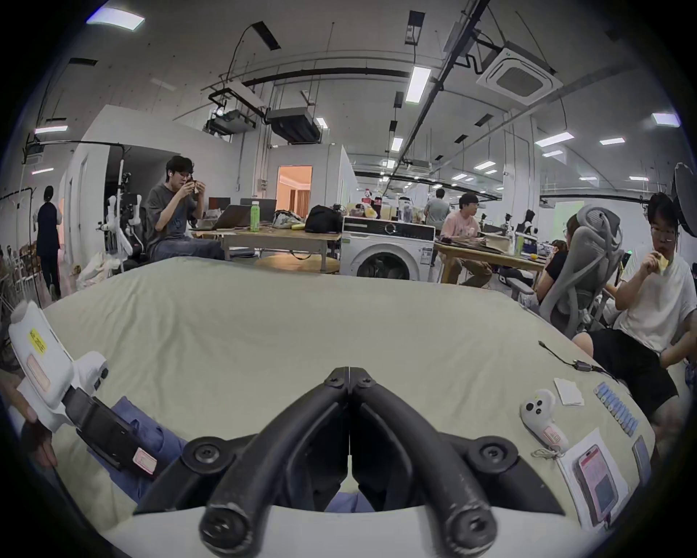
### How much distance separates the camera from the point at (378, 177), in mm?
~7206 millimetres.

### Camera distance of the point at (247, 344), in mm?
~391 millimetres.

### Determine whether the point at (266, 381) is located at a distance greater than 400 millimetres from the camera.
No.

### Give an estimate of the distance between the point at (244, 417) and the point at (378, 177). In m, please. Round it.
~8.17 metres.

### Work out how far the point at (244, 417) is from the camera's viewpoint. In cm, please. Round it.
~23 centimetres.

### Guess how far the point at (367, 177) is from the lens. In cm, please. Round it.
~726 centimetres.

